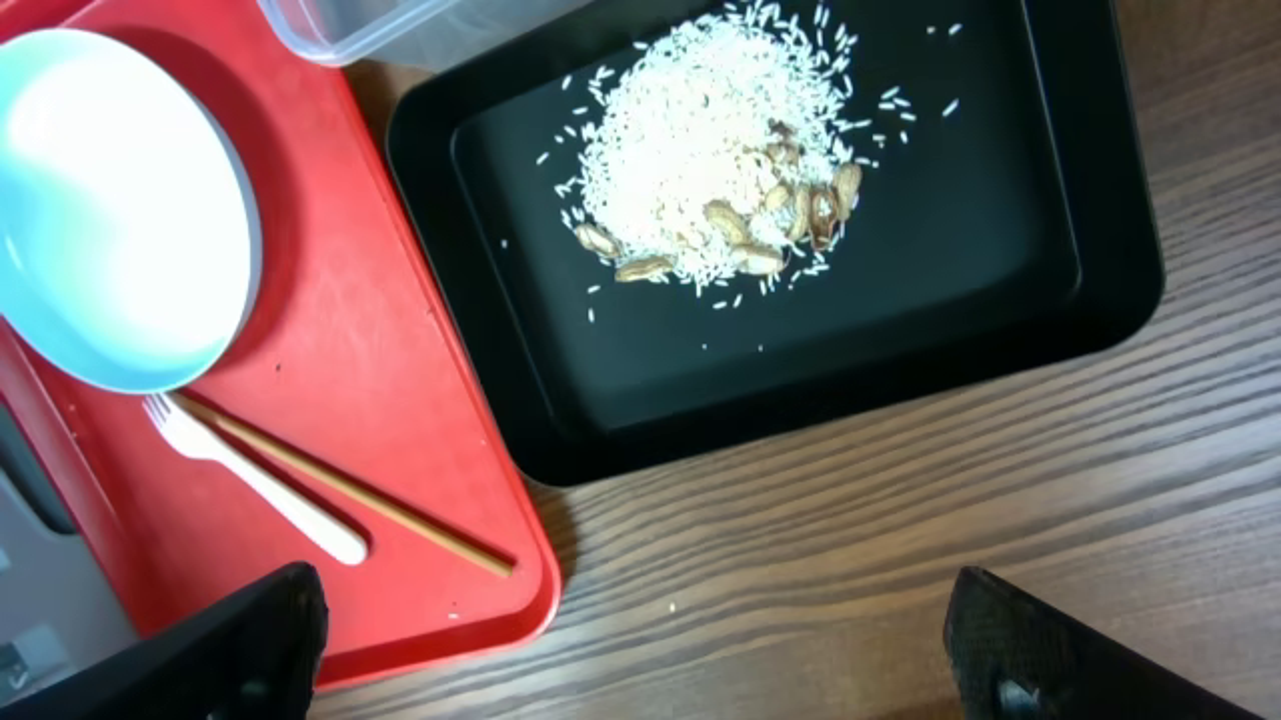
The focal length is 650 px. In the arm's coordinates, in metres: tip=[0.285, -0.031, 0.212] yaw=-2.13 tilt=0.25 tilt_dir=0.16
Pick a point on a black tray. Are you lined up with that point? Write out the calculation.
Black tray: at (993, 279)
Spot straight below the gripper: (715, 323)
Offset right in the image ≈ 0.118 m
Offset up in the image ≈ 0.026 m
Image right, in the arm's axes = (cos(yaw), sin(yaw)) = (cos(-2.13), sin(-2.13)) = (-0.531, -0.848)
Image up, in the arm's axes = (-sin(yaw), cos(yaw)) = (0.848, -0.531)
Move = offset right × image right + offset up × image up = 0.118 × (-0.531, -0.848) + 0.026 × (0.848, -0.531) = (-0.041, -0.114) m
Target = tip + move = (0.285, -0.031) + (-0.041, -0.114) = (0.244, -0.145) m
Length of the move = √((-0.041)² + (-0.114)²) = 0.121 m
Lined up (within 0.02 m)? 0.121 ≥ 0.02, so no
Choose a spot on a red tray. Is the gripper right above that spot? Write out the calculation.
Red tray: at (345, 373)
Spot straight below the gripper: (715, 323)
Offset right in the image ≈ -0.198 m
Offset up in the image ≈ -0.036 m
Image right, in the arm's axes = (cos(yaw), sin(yaw)) = (cos(-2.13), sin(-2.13)) = (-0.531, -0.848)
Image up, in the arm's axes = (-sin(yaw), cos(yaw)) = (0.848, -0.531)
Move = offset right × image right + offset up × image up = -0.198 × (-0.531, -0.848) + (-0.036) × (0.848, -0.531) = (0.075, 0.187) m
Target = tip + move = (0.285, -0.031) + (0.075, 0.187) = (0.360, 0.156) m
Length of the move = √(0.075² + 0.187²) = 0.201 m
Lined up (within 0.02 m)? 0.201 ≥ 0.02, so no
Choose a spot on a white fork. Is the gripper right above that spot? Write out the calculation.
White fork: at (185, 431)
Spot straight below the gripper: (715, 323)
Offset right in the image ≈ -0.303 m
Offset up in the image ≈ -0.076 m
Image right, in the arm's axes = (cos(yaw), sin(yaw)) = (cos(-2.13), sin(-2.13)) = (-0.531, -0.848)
Image up, in the arm's axes = (-sin(yaw), cos(yaw)) = (0.848, -0.531)
Move = offset right × image right + offset up × image up = -0.303 × (-0.531, -0.848) + (-0.076) × (0.848, -0.531) = (0.096, 0.297) m
Target = tip + move = (0.285, -0.031) + (0.096, 0.297) = (0.381, 0.266) m
Length of the move = √(0.096² + 0.297²) = 0.312 m
Lined up (within 0.02 m)? 0.312 ≥ 0.02, so no
